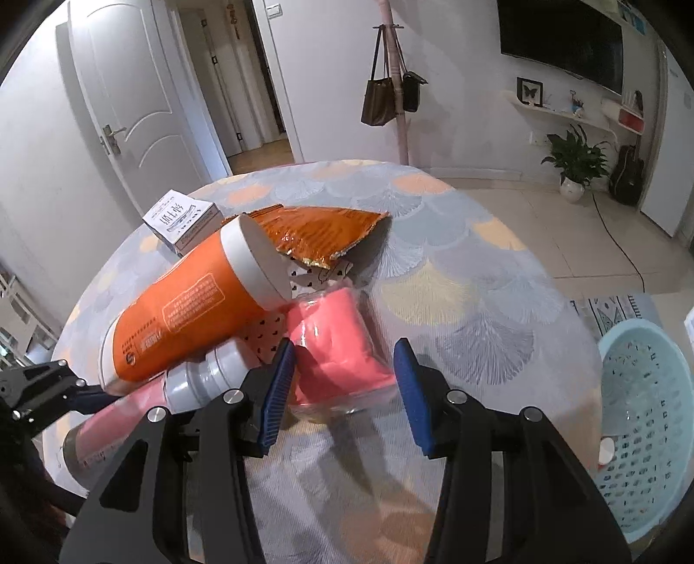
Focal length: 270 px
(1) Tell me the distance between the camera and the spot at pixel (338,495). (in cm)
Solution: About 9.6 centimetres.
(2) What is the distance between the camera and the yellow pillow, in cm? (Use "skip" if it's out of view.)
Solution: skip
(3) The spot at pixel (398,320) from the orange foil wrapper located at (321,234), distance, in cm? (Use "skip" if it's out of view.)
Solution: Best guess: 7.4 centimetres.
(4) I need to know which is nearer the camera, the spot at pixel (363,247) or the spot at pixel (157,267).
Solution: The spot at pixel (363,247), by the look of it.
